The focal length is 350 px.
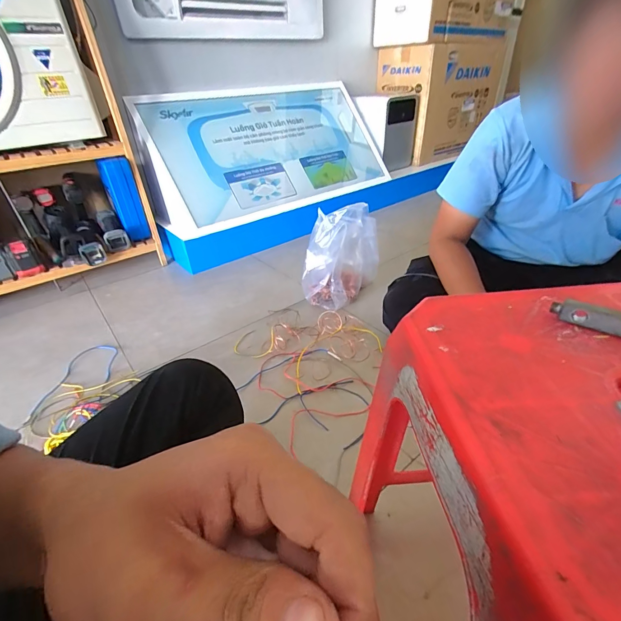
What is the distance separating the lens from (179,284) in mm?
1281

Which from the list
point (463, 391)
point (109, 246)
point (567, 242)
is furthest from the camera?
point (109, 246)

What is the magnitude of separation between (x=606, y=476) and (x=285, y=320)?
2.844 ft

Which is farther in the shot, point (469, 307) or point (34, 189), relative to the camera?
point (34, 189)

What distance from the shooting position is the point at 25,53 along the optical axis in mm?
971

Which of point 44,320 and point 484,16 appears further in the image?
point 484,16

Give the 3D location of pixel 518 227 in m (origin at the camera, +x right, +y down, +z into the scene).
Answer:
(0.519, -0.208, 0.861)

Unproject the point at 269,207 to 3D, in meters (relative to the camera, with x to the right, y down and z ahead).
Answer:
(-0.178, -0.441, 1.486)

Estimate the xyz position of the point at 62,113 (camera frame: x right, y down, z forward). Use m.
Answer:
(-0.774, -0.616, 1.081)

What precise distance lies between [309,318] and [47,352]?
2.517 feet

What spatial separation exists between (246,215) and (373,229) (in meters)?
0.63

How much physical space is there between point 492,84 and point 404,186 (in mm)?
1100

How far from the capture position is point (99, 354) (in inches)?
38.52

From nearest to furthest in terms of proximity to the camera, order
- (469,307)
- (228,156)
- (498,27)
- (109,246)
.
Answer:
(469,307) → (109,246) → (228,156) → (498,27)

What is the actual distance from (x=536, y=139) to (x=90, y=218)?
1533mm

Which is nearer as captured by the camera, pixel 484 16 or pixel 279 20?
pixel 279 20

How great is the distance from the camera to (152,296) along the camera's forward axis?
47.42 inches

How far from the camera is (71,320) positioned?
1102 millimetres

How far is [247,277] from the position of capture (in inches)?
50.46

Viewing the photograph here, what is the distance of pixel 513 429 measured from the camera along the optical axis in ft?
0.62

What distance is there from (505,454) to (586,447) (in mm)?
45

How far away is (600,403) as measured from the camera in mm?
204

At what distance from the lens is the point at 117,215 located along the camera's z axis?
1357 millimetres
